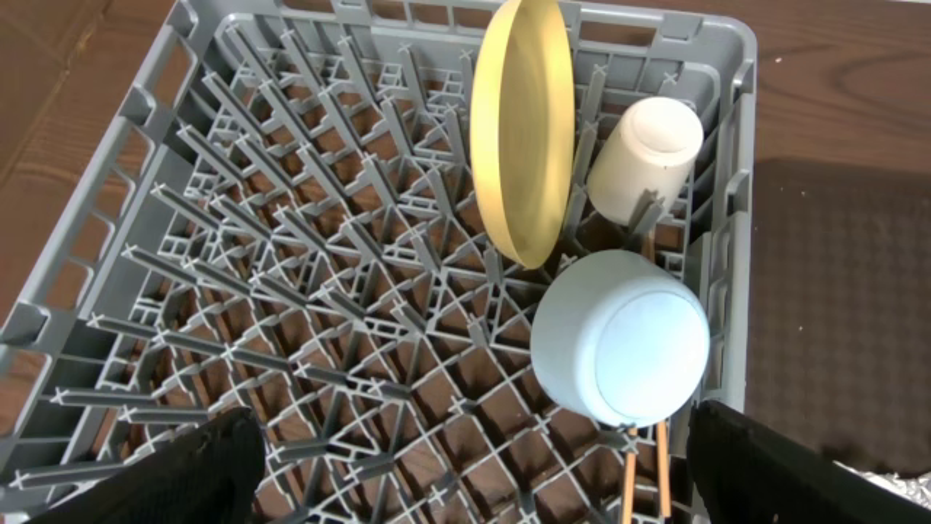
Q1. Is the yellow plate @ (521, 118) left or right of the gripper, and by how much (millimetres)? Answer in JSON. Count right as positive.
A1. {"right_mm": 39}

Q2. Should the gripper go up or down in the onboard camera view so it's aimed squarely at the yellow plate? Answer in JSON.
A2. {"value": "up"}

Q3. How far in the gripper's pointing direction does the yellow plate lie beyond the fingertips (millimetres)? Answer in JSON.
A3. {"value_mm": 296}

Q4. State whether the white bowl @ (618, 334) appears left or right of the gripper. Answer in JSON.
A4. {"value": "right"}

